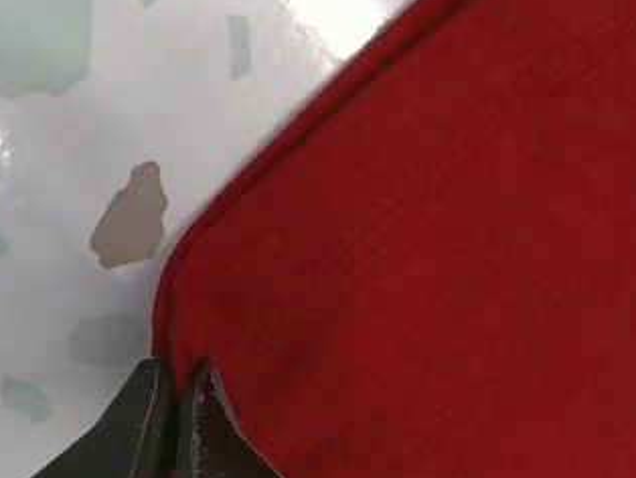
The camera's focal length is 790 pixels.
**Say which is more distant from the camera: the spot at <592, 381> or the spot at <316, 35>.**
the spot at <592, 381>

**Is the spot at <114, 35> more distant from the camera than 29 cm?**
no

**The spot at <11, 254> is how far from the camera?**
13.7 cm

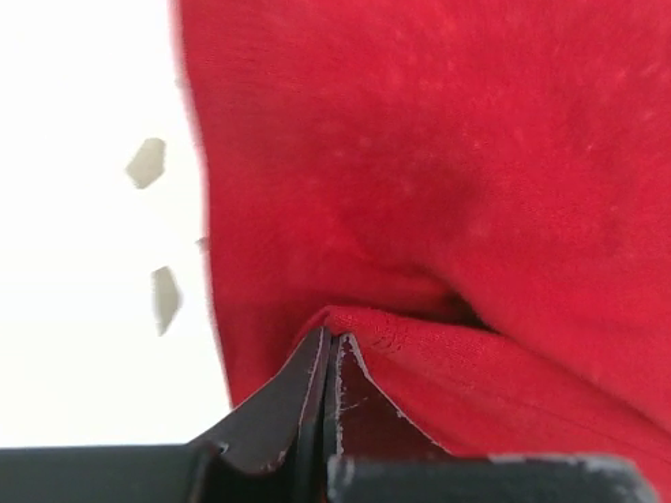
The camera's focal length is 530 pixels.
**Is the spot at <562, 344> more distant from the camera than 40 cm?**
no

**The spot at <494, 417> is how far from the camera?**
19.2 cm

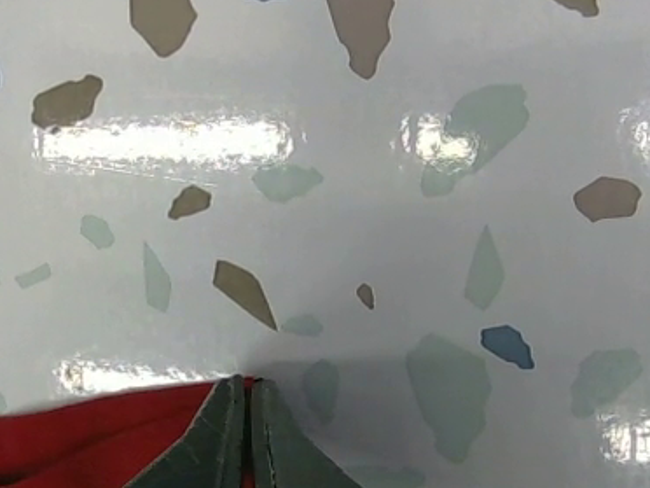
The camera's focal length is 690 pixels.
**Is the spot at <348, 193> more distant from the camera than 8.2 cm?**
yes

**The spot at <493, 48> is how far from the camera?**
12.8 cm

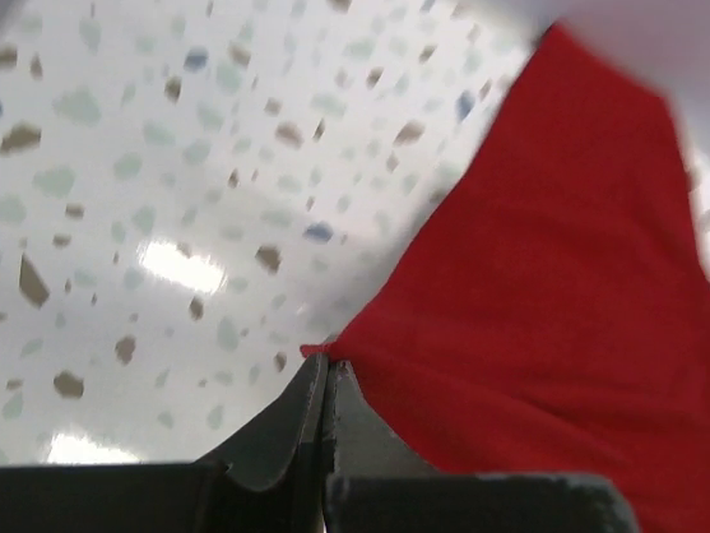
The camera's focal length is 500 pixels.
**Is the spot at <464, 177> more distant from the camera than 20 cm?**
yes

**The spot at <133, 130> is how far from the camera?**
33.1 cm

